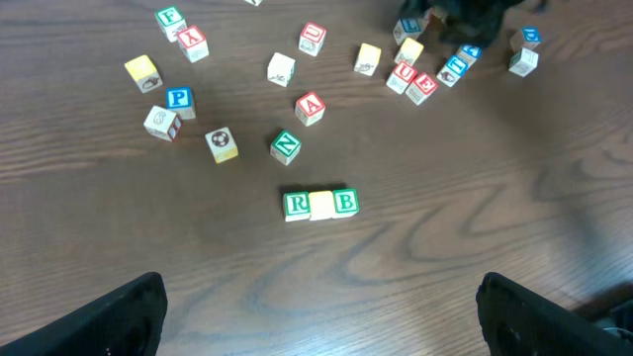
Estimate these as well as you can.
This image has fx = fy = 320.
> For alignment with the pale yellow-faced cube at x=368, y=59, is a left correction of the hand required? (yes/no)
No.
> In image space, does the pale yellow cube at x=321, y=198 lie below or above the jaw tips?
Above.
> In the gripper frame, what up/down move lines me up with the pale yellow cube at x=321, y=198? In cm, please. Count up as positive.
-12
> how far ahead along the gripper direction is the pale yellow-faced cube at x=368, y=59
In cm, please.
43
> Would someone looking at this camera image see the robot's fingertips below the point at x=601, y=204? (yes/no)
Yes.
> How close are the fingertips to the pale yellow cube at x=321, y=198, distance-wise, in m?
0.30
